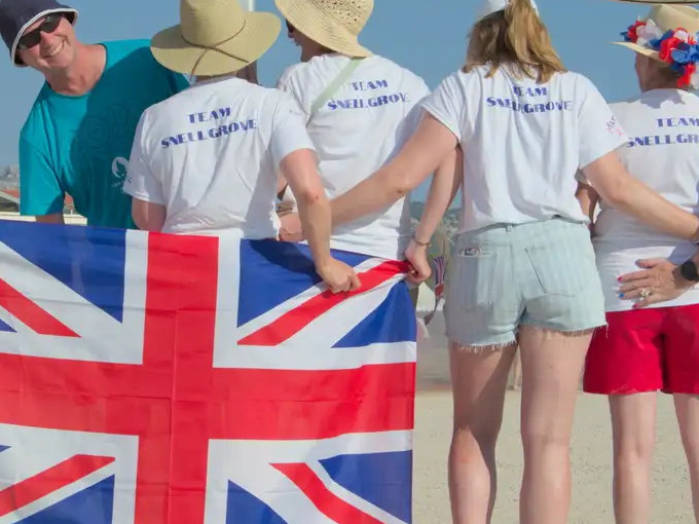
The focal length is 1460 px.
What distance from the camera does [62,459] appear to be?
4.39 m

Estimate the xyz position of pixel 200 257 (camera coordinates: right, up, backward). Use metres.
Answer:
(-0.44, 0.01, -4.34)

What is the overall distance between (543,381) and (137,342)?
3.98 ft

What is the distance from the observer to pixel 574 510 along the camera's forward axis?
342 inches

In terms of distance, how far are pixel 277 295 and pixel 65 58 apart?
3.47ft

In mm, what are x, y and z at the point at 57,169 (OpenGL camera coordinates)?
(-972, 309, -4783)

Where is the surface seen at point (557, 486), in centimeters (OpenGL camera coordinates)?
(61, -66, -437)

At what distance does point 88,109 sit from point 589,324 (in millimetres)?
1760

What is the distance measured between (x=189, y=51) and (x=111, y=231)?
0.59 meters

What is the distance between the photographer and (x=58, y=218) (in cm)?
471

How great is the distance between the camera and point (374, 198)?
174 inches

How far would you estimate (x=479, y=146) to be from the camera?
14.2ft

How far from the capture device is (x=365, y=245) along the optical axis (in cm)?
454

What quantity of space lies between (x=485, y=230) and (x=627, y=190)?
448 millimetres

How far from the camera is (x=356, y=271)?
14.7 ft

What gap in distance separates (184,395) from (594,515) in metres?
4.60

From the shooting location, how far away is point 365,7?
4598 mm

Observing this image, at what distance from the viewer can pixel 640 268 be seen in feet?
14.9
